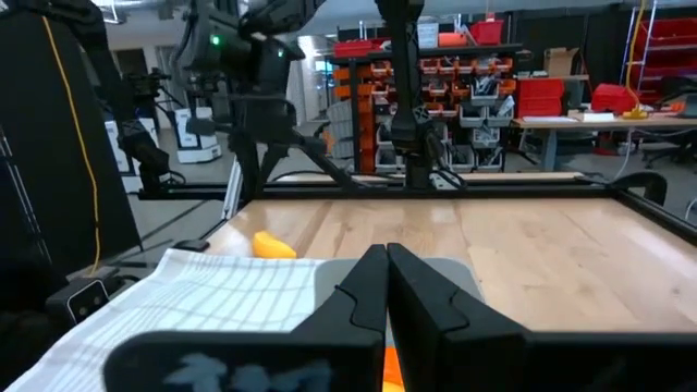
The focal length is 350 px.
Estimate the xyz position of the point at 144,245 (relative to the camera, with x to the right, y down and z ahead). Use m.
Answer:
(-1.421, 0.338, 2.414)

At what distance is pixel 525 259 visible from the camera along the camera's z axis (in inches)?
17.79

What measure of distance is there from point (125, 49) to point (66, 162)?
2998mm

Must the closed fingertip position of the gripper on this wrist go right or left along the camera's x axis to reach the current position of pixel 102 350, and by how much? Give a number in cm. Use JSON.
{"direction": "left", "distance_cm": 22.5}

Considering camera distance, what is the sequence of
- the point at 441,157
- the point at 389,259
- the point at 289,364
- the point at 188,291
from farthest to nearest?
the point at 441,157
the point at 188,291
the point at 389,259
the point at 289,364

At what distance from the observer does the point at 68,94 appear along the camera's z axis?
198.2 cm

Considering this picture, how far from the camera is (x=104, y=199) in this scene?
214.8 cm

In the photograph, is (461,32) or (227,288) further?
(461,32)

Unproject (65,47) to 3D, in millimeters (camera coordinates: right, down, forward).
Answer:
(-1613, -848, 1976)

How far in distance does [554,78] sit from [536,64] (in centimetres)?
177.5

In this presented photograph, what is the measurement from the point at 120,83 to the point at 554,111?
2.221m

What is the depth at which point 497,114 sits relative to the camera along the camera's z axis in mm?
2010

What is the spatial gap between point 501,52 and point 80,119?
245.0 centimetres

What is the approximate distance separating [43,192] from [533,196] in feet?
7.519

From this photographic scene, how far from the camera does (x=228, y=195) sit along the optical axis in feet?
2.171

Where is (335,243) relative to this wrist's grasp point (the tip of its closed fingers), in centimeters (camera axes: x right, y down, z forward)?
(-3.1, 5.1, 41.7)

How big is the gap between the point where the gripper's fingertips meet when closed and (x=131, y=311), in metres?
0.347

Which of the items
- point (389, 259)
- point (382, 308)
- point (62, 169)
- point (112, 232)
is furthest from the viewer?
point (112, 232)

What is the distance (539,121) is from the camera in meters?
1.962

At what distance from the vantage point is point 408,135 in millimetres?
664

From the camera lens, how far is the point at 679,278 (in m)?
0.393

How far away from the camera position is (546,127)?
76.16 inches

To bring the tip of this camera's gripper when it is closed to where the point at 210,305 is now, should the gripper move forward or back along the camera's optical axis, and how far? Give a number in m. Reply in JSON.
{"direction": "forward", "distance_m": 0.267}

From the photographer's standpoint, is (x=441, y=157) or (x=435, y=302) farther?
(x=441, y=157)

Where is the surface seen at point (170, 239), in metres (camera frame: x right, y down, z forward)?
(-1.279, 0.302, 2.493)

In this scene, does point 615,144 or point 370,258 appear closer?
point 370,258

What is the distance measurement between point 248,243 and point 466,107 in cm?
184.5
